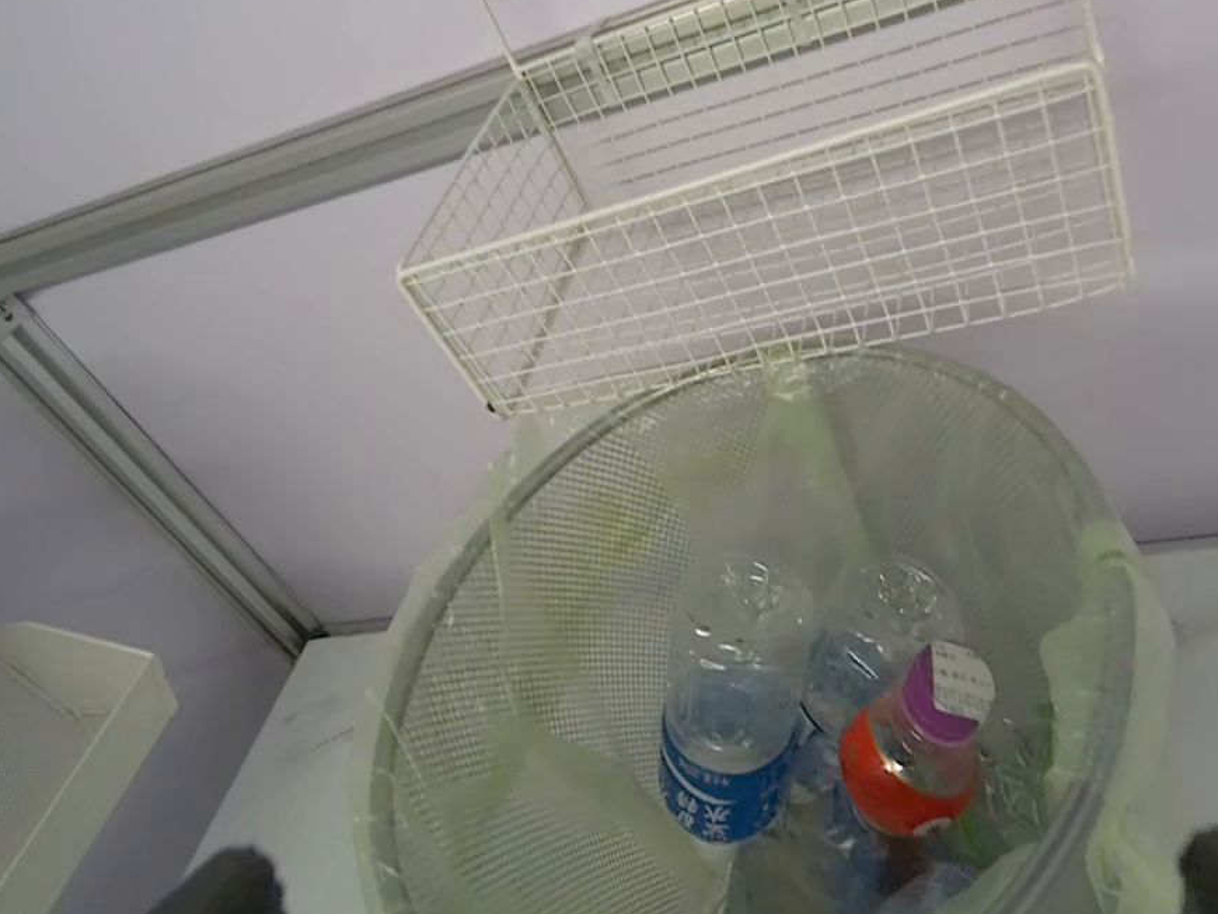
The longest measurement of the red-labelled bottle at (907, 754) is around 75mm.
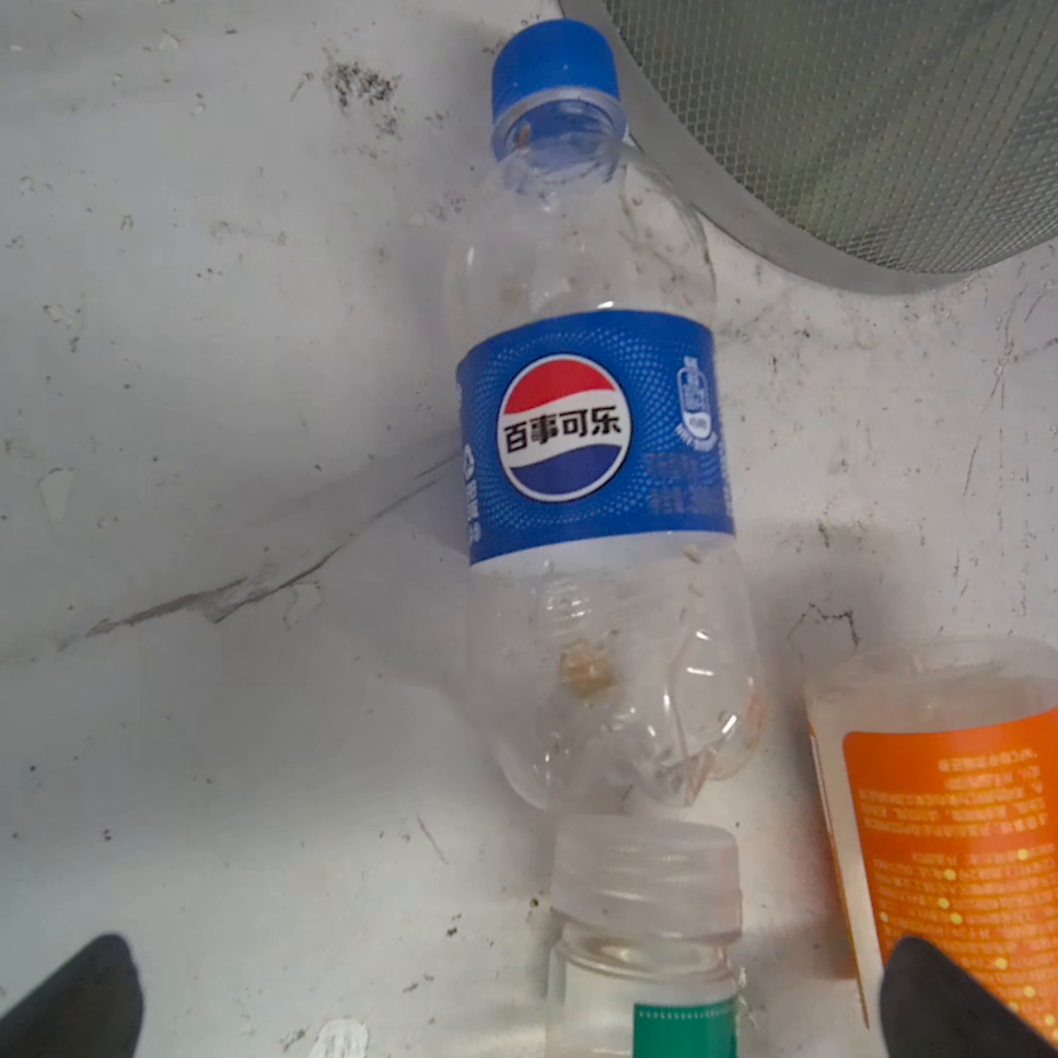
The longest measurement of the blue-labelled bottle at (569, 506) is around 160mm.
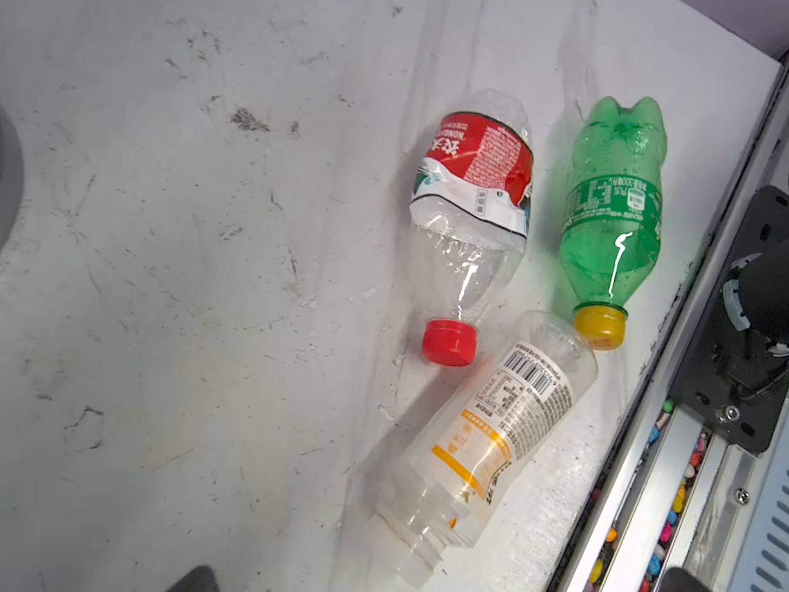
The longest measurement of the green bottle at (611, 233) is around 153mm.
